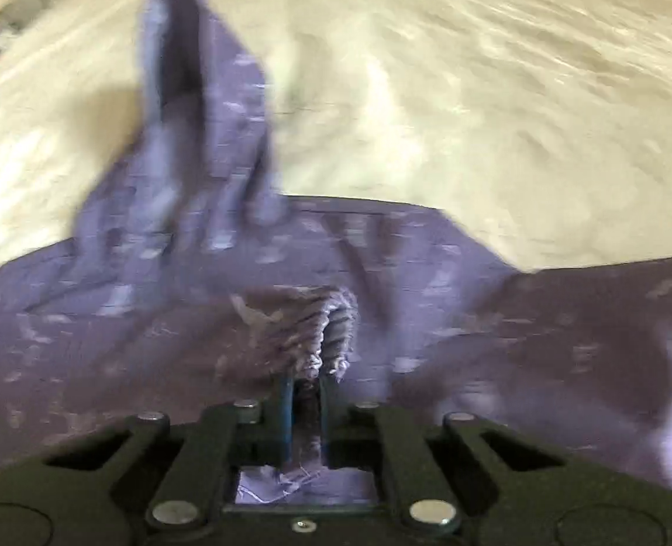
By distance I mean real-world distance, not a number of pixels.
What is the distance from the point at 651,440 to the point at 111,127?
1.770ft

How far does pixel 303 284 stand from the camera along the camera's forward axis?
0.27 meters

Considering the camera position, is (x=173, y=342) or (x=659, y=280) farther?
(x=173, y=342)

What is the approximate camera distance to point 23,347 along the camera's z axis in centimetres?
26.2

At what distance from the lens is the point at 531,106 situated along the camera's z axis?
14.15 inches

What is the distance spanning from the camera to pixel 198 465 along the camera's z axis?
6.6 centimetres

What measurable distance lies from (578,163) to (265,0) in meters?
0.55

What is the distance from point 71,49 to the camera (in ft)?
2.09

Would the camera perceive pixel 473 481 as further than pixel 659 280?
No

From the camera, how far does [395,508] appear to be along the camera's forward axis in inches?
2.29

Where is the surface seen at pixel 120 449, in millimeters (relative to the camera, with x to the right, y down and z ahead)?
(-40, 33, 69)

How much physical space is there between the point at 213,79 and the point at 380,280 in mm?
227

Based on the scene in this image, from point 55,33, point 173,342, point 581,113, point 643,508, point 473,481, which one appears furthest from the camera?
point 55,33

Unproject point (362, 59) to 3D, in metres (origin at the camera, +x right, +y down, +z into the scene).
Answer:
(0.031, -0.236, 0.438)

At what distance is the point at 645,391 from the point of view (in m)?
0.15

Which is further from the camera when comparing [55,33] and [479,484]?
[55,33]

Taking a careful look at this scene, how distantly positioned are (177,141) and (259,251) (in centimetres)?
15.9

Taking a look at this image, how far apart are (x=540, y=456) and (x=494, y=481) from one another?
0.052 ft

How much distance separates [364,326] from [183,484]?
0.627 feet

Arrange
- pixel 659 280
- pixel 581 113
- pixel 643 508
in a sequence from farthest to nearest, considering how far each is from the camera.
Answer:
pixel 581 113, pixel 659 280, pixel 643 508

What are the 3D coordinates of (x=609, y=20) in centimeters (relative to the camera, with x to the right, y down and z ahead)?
(41.5, -38.3, 47.1)

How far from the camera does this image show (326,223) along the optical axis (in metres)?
0.29

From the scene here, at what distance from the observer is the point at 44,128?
46.0 centimetres
